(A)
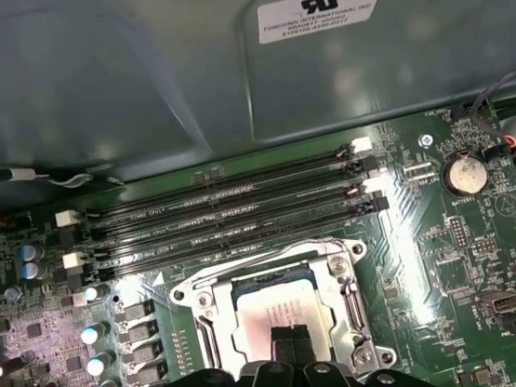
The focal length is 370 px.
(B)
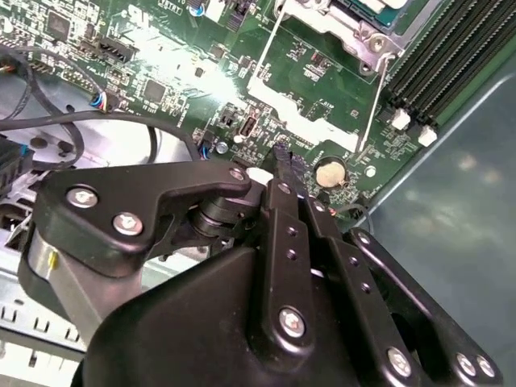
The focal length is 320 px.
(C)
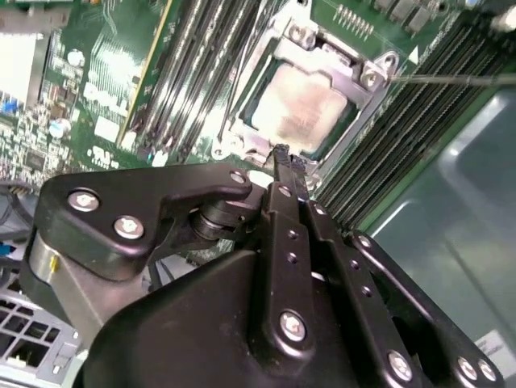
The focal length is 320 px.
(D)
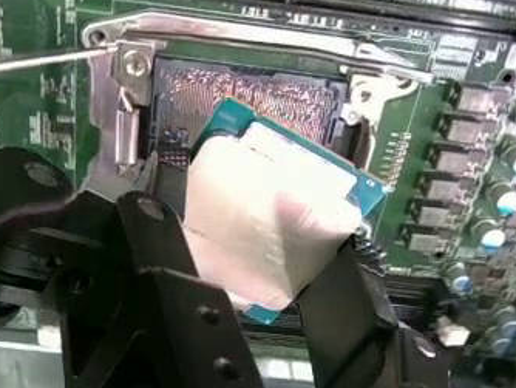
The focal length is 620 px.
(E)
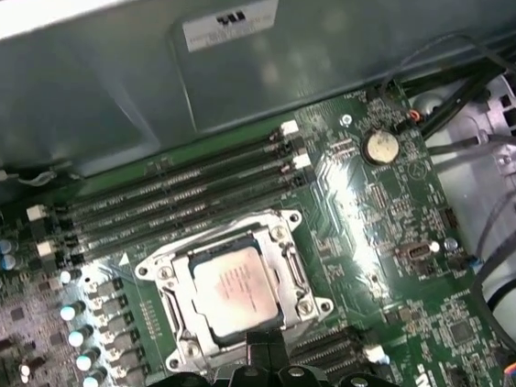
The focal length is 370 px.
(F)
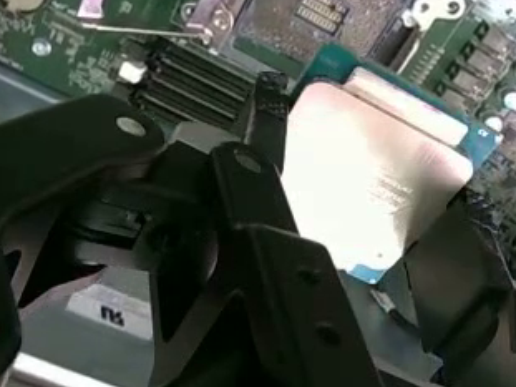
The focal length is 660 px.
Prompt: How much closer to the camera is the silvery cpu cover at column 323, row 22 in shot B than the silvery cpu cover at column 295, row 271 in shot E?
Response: 4.9 centimetres.

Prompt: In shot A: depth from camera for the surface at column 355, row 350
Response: 17.7 centimetres.

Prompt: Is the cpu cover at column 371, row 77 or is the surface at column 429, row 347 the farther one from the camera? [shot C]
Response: The cpu cover at column 371, row 77.

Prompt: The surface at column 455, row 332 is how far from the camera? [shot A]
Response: 18.4 centimetres.

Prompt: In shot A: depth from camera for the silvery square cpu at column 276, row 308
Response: 17.9 centimetres.

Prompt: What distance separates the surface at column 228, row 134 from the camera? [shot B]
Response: 20.6 centimetres.

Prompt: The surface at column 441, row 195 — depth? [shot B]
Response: 17.7 centimetres.

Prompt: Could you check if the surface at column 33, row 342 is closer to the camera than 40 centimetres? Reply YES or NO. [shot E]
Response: YES.

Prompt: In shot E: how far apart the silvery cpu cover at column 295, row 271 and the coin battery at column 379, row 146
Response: 9.2 centimetres.

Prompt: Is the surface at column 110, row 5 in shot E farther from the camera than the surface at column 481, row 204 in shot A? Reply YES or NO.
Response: NO.

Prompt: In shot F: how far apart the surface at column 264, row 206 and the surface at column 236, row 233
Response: 0.9 centimetres.

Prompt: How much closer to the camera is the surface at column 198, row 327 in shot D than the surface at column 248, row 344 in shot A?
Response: 9.8 centimetres.

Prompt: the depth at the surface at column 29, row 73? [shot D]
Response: 19.0 centimetres.

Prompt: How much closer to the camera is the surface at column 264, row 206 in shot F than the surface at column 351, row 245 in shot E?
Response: 12.3 centimetres.

